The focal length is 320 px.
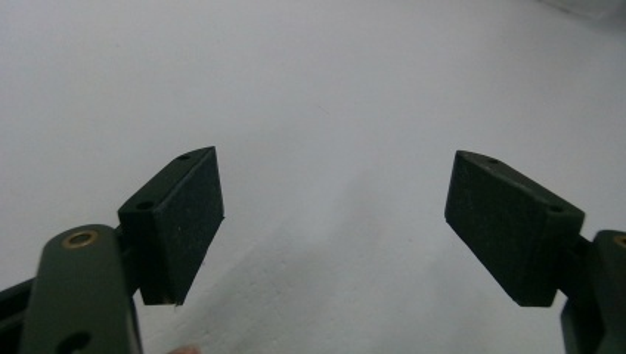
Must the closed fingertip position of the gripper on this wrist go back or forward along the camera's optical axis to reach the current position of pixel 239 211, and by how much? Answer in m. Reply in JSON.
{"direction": "forward", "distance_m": 0.032}

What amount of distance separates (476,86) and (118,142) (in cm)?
22.0

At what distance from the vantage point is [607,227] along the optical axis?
0.512ft

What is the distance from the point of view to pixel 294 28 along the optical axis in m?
0.238

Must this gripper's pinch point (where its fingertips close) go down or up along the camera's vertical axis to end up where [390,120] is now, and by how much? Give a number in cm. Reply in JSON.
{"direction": "up", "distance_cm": 3.5}

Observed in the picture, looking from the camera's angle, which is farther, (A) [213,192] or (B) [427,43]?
(B) [427,43]

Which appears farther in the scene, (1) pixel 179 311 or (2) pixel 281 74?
(2) pixel 281 74

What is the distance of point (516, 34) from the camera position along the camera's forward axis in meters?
0.263

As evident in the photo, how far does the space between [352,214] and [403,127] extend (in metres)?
0.069

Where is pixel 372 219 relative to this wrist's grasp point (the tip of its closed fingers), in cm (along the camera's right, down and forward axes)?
(1.7, 1.7, 3.6)

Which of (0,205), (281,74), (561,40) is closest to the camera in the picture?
(0,205)

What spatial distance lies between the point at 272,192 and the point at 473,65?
0.590 ft

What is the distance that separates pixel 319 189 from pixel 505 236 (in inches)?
3.44

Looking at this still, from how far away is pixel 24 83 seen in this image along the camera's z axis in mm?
180

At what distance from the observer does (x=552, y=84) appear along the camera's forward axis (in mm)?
226

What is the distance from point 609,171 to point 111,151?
26.7 cm

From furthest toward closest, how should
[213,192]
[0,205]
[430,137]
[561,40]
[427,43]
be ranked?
[561,40]
[427,43]
[430,137]
[0,205]
[213,192]

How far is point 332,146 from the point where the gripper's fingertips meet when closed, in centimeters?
6.3

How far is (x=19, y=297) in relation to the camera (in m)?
0.063

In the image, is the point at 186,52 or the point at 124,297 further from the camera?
the point at 186,52

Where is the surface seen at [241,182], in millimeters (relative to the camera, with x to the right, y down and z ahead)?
(-34, 2, 153)

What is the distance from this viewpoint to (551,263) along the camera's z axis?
7.3 centimetres

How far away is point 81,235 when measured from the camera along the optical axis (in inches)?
2.79

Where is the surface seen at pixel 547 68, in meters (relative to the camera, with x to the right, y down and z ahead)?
(0.174, -0.081, 0.237)

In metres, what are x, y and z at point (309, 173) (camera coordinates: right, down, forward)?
(-0.002, -0.002, 0.160)

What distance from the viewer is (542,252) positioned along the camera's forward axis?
72mm

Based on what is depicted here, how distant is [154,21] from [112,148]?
0.396 feet
